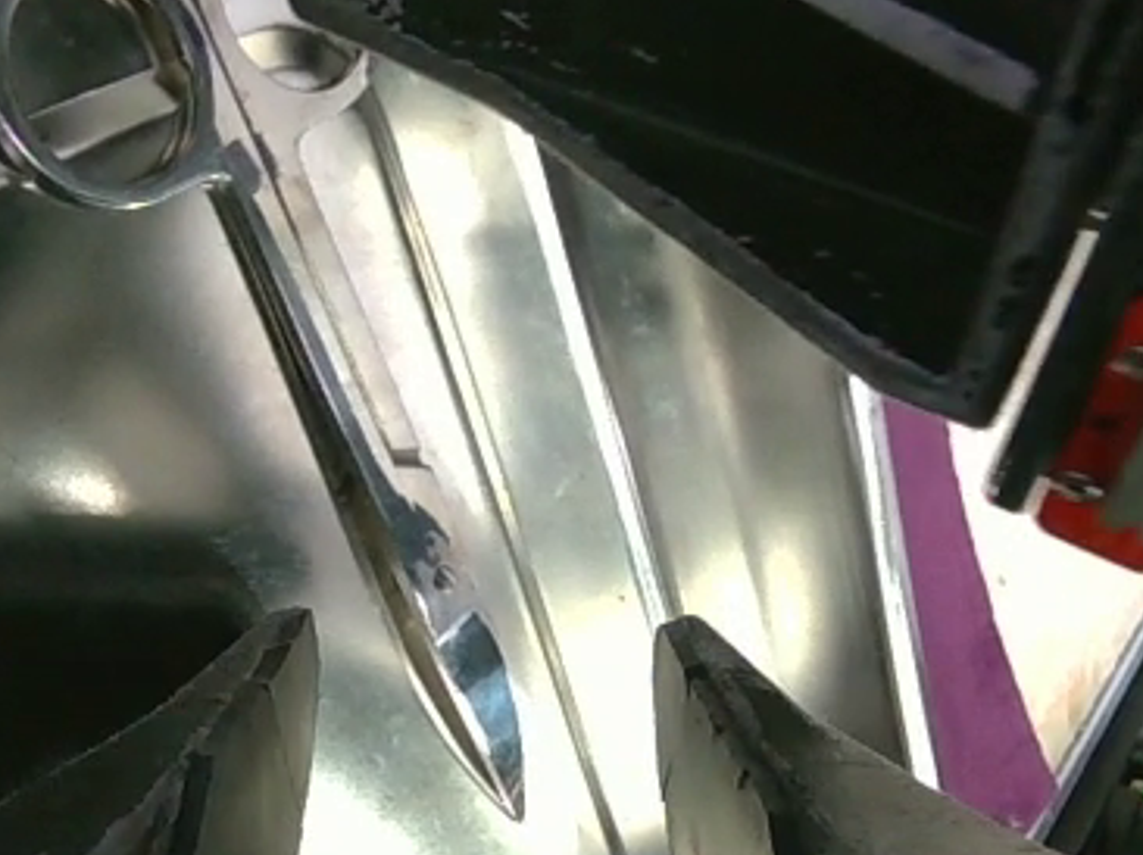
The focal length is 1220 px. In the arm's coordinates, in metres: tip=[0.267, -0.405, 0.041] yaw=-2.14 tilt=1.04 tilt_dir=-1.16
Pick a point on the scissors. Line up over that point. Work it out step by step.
Scissors: pixel (235, 132)
Going straight down, the gripper lands at: (388, 628)
Offset right in the image ≈ -0.026 m
Offset up in the image ≈ 0.061 m
Image right, in the arm's axes = (cos(yaw), sin(yaw)) = (cos(-2.14), sin(-2.14)) = (-0.539, -0.842)
Image up, in the arm's axes = (-sin(yaw), cos(yaw)) = (0.842, -0.539)
Move = offset right × image right + offset up × image up = -0.026 × (-0.539, -0.842) + 0.061 × (0.842, -0.539) = (0.065, -0.011) m
New position = tip + move = (0.267, -0.405) + (0.065, -0.011) = (0.332, -0.416) m
Distance to move = √(0.065² + (-0.011)²) = 0.066 m
Lined up already (within 0.02 m)? 0.066 ≥ 0.02, so no
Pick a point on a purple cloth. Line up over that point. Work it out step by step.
Purple cloth: pixel (985, 741)
Going straight down, the gripper lands at: (388, 628)
Offset right in the image ≈ 0.198 m
Offset up in the image ≈ -0.056 m
Image right, in the arm's axes = (cos(yaw), sin(yaw)) = (cos(-2.14), sin(-2.14)) = (-0.539, -0.842)
Image up, in the arm's axes = (-sin(yaw), cos(yaw)) = (0.842, -0.539)
Move = offset right × image right + offset up × image up = 0.198 × (-0.539, -0.842) + (-0.056) × (0.842, -0.539) = (-0.154, -0.137) m
New position = tip + move = (0.267, -0.405) + (-0.154, -0.137) = (0.113, -0.542) m
Distance to move = √((-0.154)² + (-0.137)²) = 0.206 m
Lined up already (within 0.02 m)? 0.206 ≥ 0.02, so no
